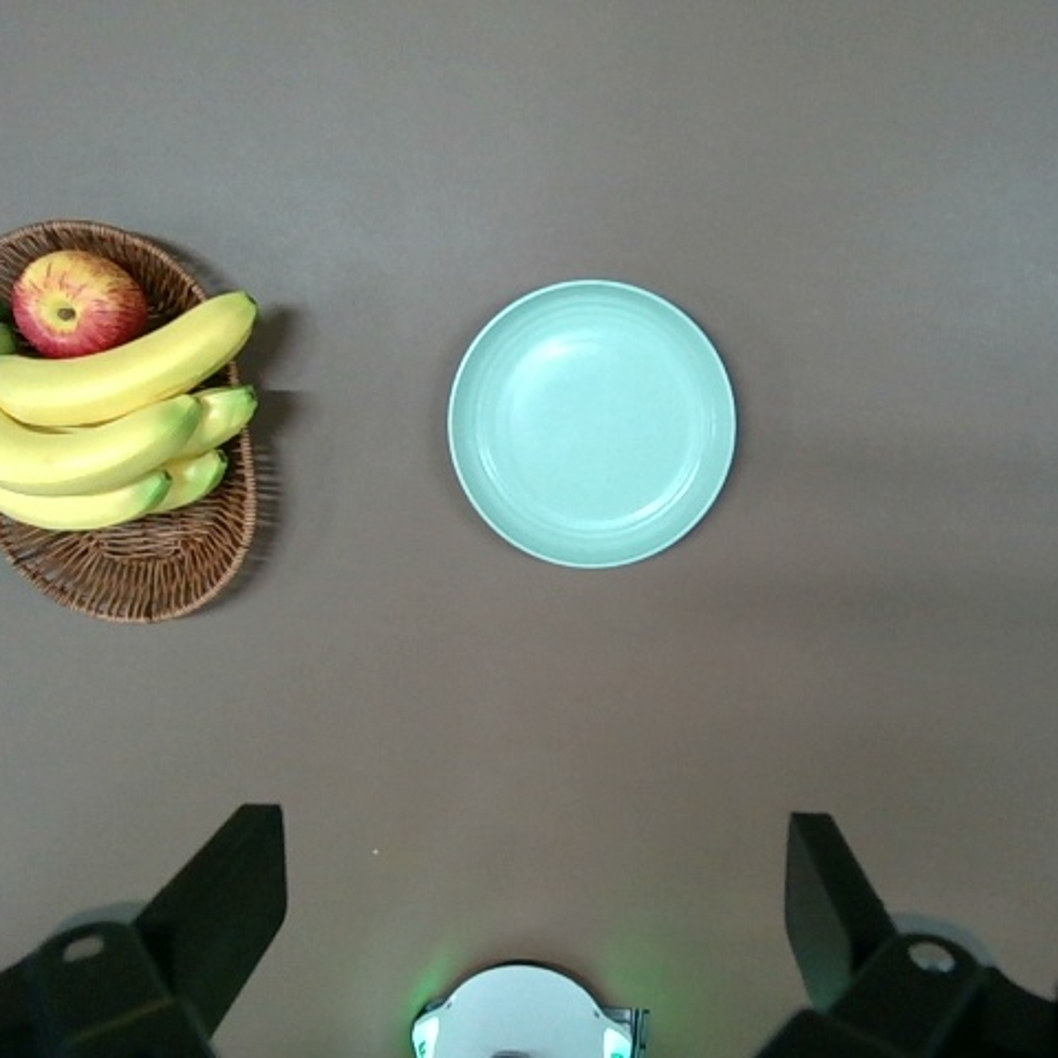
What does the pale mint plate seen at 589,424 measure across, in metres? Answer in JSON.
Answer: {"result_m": 0.200}
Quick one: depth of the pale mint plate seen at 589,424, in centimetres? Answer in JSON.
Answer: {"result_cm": 61.0}
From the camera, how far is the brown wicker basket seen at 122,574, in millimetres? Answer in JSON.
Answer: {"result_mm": 636}
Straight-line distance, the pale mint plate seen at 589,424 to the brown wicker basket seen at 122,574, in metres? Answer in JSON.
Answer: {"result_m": 0.367}
